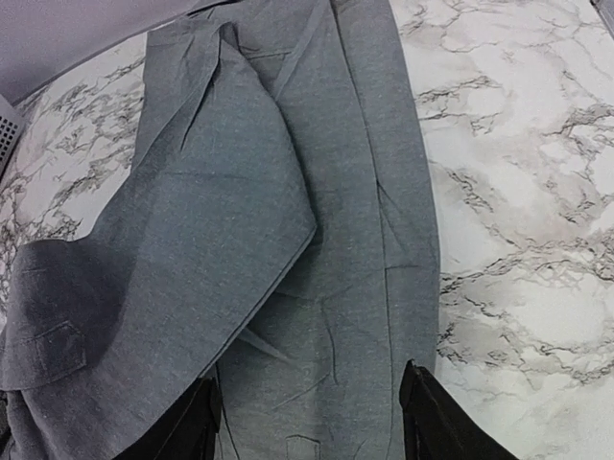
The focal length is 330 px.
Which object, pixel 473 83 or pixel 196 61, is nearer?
pixel 473 83

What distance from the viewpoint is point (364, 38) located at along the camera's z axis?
0.262 metres

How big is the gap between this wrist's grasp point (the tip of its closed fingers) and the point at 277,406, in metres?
0.132

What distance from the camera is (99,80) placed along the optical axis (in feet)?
1.250

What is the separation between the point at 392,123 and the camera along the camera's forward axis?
0.236 m

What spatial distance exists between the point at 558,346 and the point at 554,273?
0.051 metres

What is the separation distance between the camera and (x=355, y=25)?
0.876 ft

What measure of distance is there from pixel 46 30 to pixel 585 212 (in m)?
0.715

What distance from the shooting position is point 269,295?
8.47 inches

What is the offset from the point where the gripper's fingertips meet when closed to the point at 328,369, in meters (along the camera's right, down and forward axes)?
(0.018, 0.040, 0.107)

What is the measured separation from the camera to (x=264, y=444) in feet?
0.655

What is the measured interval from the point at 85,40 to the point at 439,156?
1.788 feet

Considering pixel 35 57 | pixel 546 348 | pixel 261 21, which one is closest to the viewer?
pixel 546 348

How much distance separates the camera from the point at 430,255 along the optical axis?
205 mm

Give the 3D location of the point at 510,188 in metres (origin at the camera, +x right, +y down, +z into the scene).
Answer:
(0.151, -0.028, 0.203)

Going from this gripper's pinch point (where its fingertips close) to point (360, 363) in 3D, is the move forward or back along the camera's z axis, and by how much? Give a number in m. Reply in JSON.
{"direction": "forward", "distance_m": 0.104}

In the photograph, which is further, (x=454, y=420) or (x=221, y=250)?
(x=221, y=250)

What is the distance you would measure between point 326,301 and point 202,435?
0.457ft

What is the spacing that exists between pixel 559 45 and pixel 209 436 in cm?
38.3

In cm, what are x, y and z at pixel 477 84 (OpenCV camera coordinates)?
(14.6, -11.7, 22.7)

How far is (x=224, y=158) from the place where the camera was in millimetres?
248

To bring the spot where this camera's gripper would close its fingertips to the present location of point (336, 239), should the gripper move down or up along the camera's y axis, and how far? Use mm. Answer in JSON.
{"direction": "up", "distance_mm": 44}

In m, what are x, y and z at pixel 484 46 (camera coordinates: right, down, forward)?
(0.166, -0.162, 0.233)

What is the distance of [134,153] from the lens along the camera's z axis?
0.306 m

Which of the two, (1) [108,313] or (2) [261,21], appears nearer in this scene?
(1) [108,313]

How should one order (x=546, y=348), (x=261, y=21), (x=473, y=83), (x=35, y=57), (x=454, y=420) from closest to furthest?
(x=454, y=420) → (x=546, y=348) → (x=473, y=83) → (x=261, y=21) → (x=35, y=57)

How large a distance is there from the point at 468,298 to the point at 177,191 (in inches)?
9.09
